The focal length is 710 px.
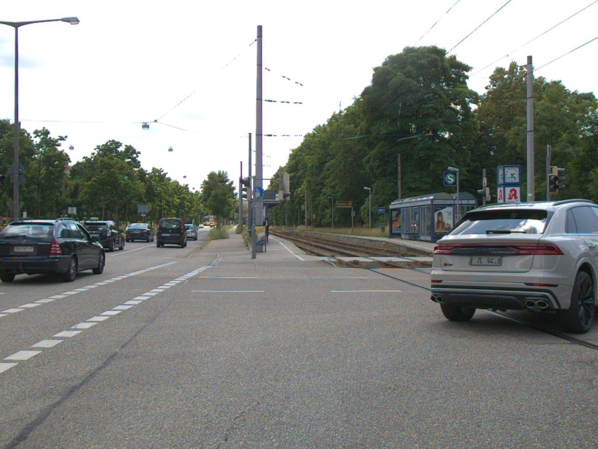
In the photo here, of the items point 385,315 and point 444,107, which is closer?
point 385,315

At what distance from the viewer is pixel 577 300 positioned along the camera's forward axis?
887 cm

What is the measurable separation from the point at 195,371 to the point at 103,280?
10689 millimetres

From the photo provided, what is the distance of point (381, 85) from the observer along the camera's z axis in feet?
245

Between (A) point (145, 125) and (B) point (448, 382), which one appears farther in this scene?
(A) point (145, 125)

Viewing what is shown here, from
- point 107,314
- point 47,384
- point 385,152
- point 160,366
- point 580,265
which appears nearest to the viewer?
point 47,384

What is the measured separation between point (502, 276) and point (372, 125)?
222ft

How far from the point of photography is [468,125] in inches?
2961

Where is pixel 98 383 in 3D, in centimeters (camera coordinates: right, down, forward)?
(-184, 139, 645)

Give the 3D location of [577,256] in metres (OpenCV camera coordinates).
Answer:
(3.47, 0.38, 8.93)

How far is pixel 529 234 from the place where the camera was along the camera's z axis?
29.1 feet

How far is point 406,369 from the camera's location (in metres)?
6.98

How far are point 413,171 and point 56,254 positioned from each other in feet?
203

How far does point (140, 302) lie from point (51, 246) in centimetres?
391

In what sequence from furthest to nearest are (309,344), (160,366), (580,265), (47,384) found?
(580,265) → (309,344) → (160,366) → (47,384)

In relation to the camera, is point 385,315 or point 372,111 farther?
point 372,111

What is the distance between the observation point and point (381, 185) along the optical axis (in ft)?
245

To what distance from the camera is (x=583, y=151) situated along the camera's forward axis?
66.4m

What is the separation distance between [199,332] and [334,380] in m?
3.10

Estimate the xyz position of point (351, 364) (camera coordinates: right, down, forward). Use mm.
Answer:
(529, 1354, 7200)

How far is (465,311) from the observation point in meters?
10.4

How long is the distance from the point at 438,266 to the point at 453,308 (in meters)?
0.79

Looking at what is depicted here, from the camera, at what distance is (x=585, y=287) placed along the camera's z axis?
922 cm
